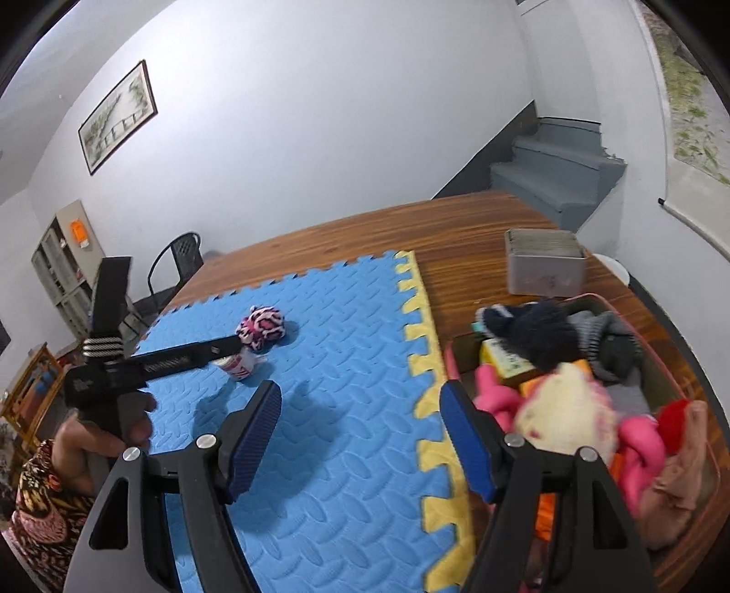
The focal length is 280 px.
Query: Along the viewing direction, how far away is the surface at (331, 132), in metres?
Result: about 1.57 metres
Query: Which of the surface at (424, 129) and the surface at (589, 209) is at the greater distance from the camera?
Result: the surface at (424, 129)
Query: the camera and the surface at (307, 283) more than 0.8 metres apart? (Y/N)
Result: N
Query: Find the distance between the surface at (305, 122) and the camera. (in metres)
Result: about 1.53 metres
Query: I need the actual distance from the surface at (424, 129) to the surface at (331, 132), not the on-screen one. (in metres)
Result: about 0.61 metres
